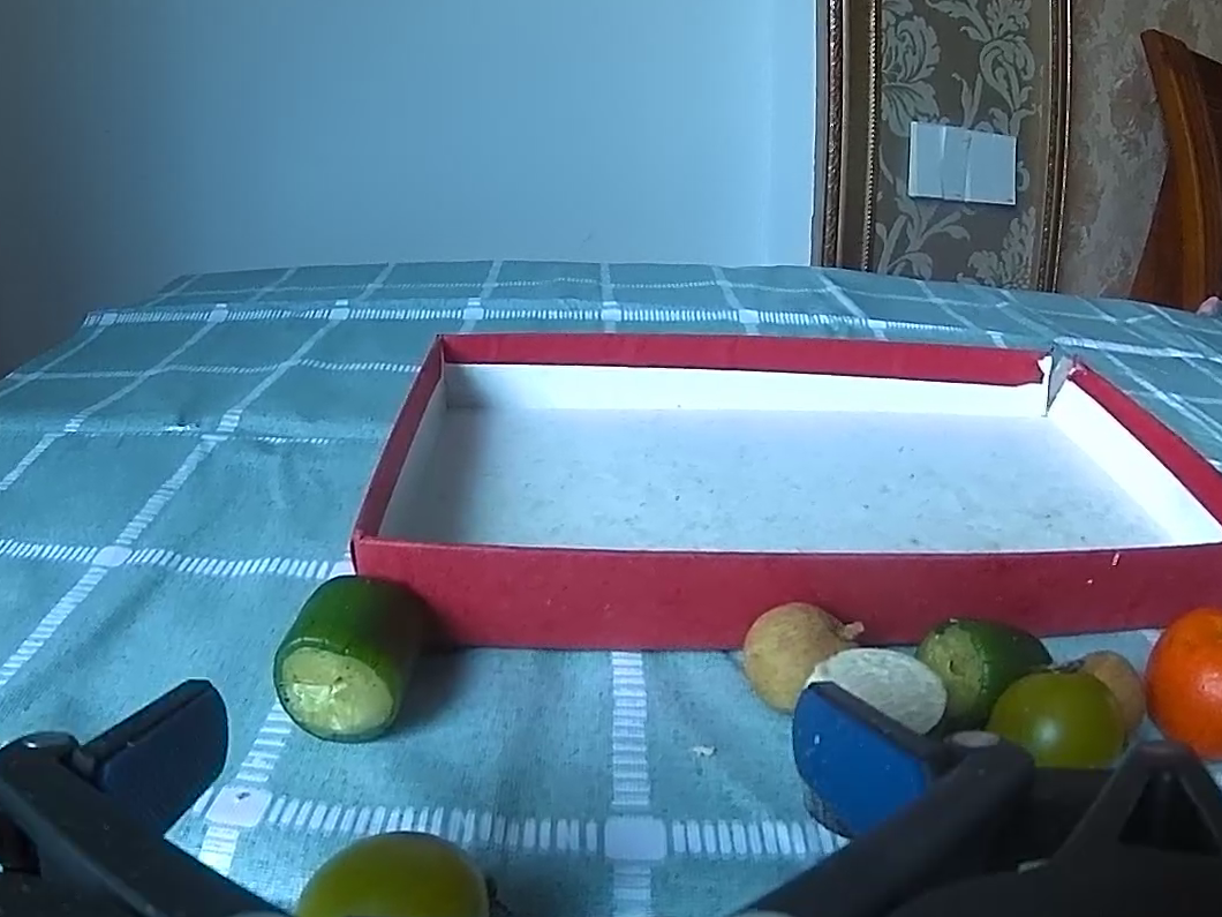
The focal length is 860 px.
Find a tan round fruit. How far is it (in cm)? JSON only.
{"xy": [791, 655], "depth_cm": 19.7}
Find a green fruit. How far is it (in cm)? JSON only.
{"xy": [981, 667], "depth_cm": 18.2}
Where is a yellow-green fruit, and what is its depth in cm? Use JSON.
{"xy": [393, 886], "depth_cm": 12.5}
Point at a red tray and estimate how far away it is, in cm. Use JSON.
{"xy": [815, 588], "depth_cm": 21.2}
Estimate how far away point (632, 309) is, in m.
0.558
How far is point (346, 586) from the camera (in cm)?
21.1
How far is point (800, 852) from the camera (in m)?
0.165
